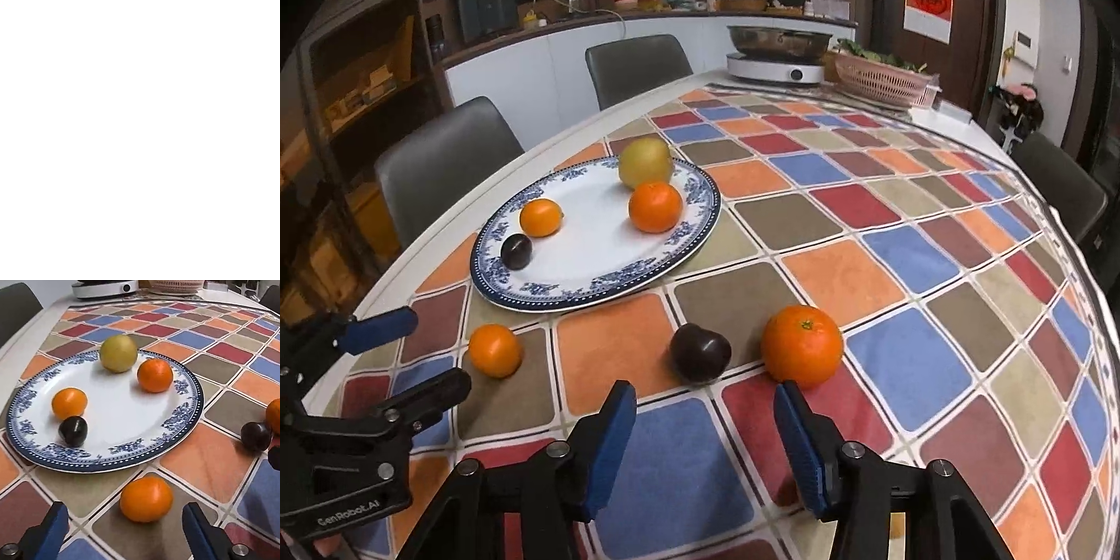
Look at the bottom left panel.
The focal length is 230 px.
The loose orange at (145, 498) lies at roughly 14cm from the camera.
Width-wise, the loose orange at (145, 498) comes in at 4cm.
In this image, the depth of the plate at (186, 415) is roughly 20cm.
